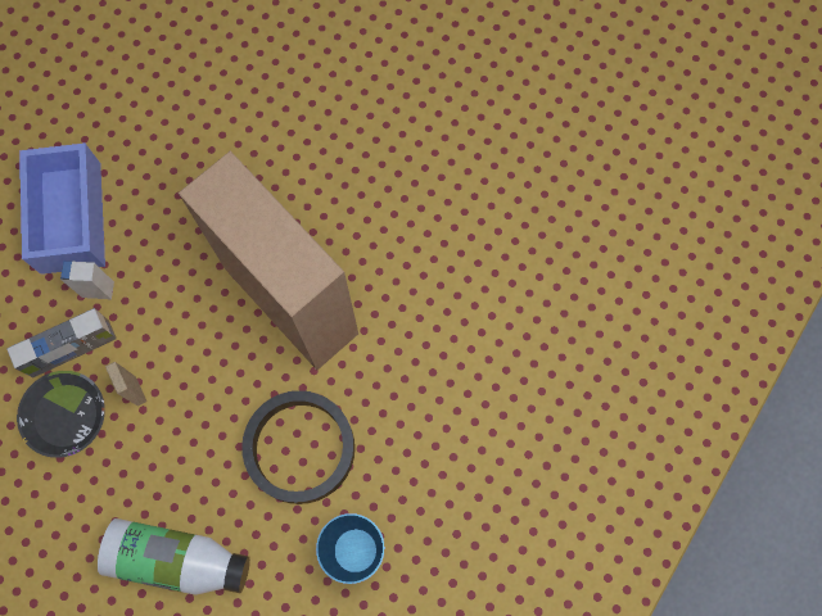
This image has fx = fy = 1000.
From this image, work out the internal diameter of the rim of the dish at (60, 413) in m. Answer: 0.070 m.
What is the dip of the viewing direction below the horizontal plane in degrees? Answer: 75°.
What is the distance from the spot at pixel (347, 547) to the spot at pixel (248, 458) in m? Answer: 0.111 m.
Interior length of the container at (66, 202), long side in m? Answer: 0.090 m.
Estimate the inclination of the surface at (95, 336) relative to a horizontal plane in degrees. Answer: 88°.
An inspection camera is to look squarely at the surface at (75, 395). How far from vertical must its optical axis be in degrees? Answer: 0°.
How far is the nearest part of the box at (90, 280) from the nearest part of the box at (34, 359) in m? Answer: 0.019 m.
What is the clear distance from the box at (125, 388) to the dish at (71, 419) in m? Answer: 0.021 m.
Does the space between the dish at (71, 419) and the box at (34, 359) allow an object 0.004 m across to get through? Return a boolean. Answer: True
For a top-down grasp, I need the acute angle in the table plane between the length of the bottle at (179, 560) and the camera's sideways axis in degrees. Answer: 11°.
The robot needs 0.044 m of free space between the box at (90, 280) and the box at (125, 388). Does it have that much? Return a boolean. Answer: True
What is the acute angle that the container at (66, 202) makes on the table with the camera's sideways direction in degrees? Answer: 83°.
